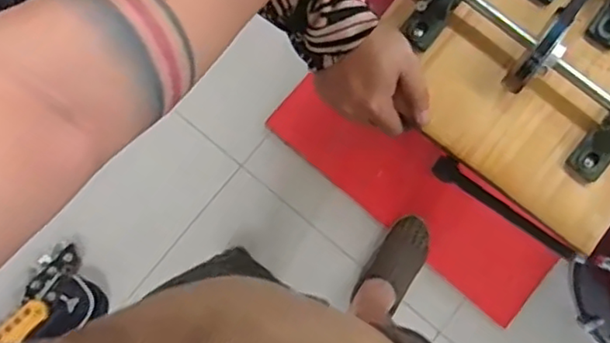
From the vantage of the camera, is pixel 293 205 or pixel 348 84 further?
pixel 293 205

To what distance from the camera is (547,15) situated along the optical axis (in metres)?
0.552

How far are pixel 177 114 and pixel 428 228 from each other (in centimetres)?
64.6

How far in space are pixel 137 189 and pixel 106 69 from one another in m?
1.213

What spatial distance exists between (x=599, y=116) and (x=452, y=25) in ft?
0.535

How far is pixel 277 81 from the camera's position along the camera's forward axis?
4.823 ft

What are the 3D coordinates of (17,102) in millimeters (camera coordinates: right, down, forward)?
(-129, -33, 303)

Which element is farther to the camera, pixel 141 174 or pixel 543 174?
pixel 141 174

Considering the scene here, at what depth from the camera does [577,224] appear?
561mm

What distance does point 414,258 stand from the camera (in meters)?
1.402

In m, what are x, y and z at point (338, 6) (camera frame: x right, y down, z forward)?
(0.030, -0.144, 0.529)

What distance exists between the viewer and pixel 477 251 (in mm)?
1445

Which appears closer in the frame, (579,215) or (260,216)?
(579,215)

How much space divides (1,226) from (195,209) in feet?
3.999

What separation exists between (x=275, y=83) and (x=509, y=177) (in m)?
0.975

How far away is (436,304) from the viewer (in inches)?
57.10

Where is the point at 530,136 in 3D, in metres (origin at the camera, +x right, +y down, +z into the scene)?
(0.211, -0.032, 0.555)

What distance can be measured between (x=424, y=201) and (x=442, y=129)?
92.3 centimetres

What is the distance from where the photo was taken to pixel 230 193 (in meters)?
1.516

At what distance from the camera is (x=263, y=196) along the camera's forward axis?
1508 mm

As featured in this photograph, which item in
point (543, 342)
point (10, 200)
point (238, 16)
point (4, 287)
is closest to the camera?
point (10, 200)

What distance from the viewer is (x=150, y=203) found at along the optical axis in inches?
60.08

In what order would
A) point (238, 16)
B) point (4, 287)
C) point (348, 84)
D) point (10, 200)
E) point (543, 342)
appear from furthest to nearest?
point (4, 287) > point (543, 342) > point (348, 84) > point (238, 16) > point (10, 200)
